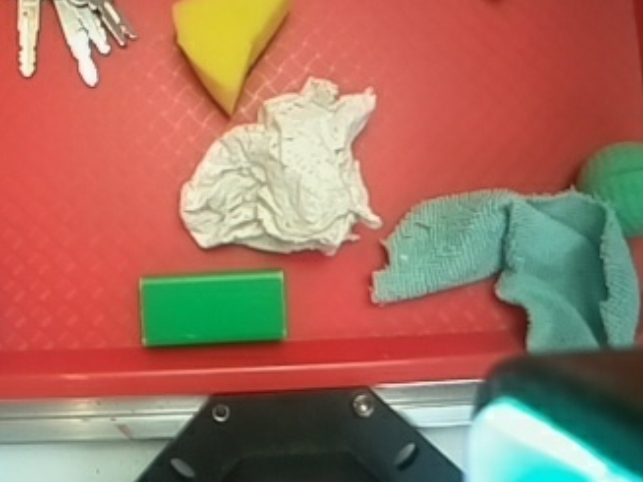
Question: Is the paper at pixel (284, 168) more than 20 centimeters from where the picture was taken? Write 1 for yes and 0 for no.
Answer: 1

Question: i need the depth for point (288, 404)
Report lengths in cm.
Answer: 27.2 centimeters

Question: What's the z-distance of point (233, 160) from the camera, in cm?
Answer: 27.0 centimeters

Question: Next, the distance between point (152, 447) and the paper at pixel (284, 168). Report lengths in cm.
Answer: 13.5 centimeters

